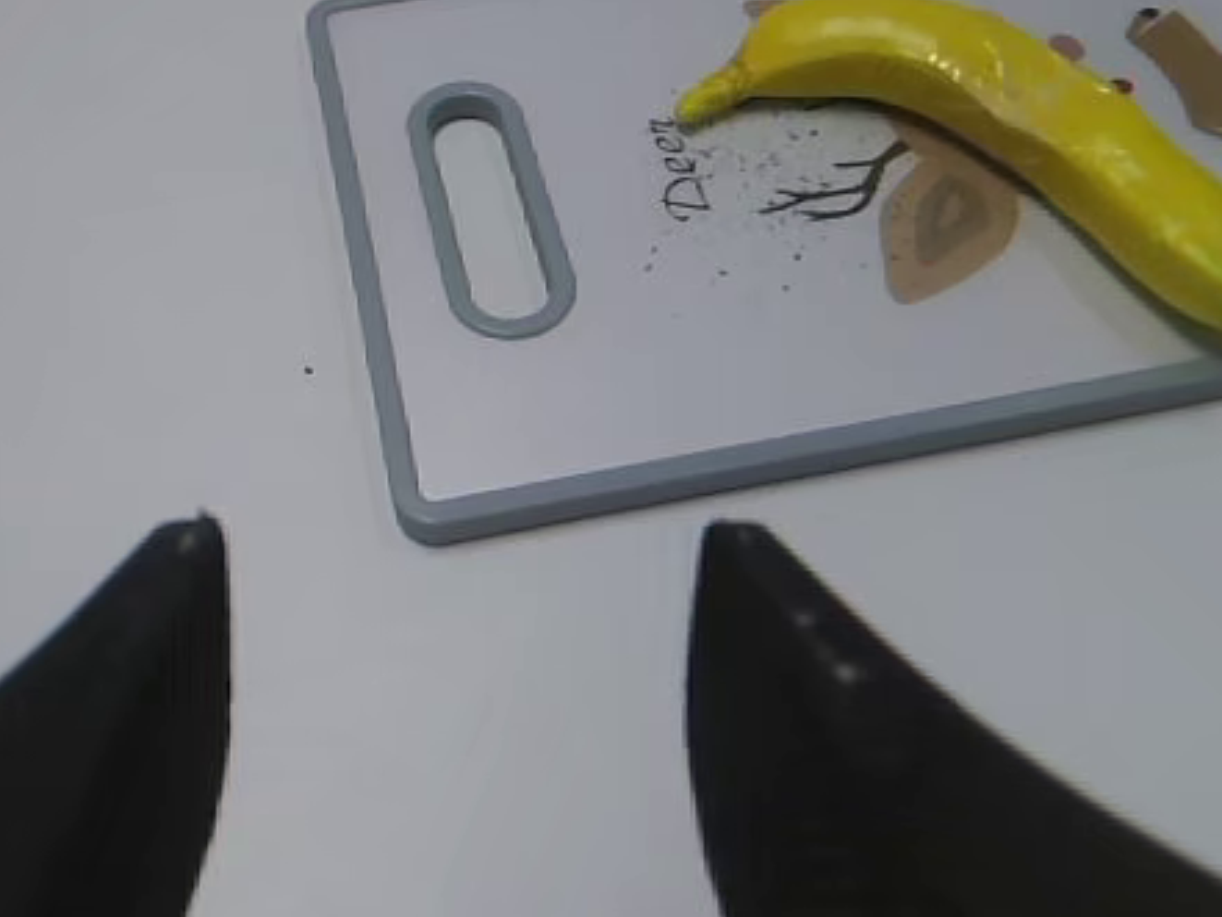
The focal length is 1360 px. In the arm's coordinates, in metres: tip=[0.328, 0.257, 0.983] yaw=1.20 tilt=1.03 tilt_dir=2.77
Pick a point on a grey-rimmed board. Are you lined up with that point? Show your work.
Grey-rimmed board: at (732, 344)
Spot straight below the gripper: below the picture
Error right in the picture ≈ 0.085 m
Error up in the picture ≈ 0.183 m
Picture right, in the arm's axes = (cos(yaw), sin(yaw)) = (cos(1.20), sin(1.20)) = (0.362, 0.932)
Picture up, in the arm's axes = (-sin(yaw), cos(yaw)) = (-0.932, 0.362)
Move = error right × picture right + error up × picture up = 0.085 × (0.362, 0.932) + 0.183 × (-0.932, 0.362) = (-0.140, 0.145) m
Target = tip + move = (0.328, 0.257) + (-0.140, 0.145) = (0.188, 0.402) m
Length of the move = √((-0.140)² + 0.145²) = 0.202 m
Lined up (within 0.02 m)? 0.202 ≥ 0.02, so no
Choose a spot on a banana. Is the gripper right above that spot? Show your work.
Banana: at (946, 62)
Spot straight below the gripper: below the picture
Error right in the picture ≈ 0.159 m
Error up in the picture ≈ 0.271 m
Picture right, in the arm's axes = (cos(yaw), sin(yaw)) = (cos(1.20), sin(1.20)) = (0.362, 0.932)
Picture up, in the arm's axes = (-sin(yaw), cos(yaw)) = (-0.932, 0.362)
Move = error right × picture right + error up × picture up = 0.159 × (0.362, 0.932) + 0.271 × (-0.932, 0.362) = (-0.195, 0.246) m
Target = tip + move = (0.328, 0.257) + (-0.195, 0.246) = (0.133, 0.503) m
Length of the move = √((-0.195)² + 0.246²) = 0.314 m
Lined up (within 0.02 m)? 0.314 ≥ 0.02, so no
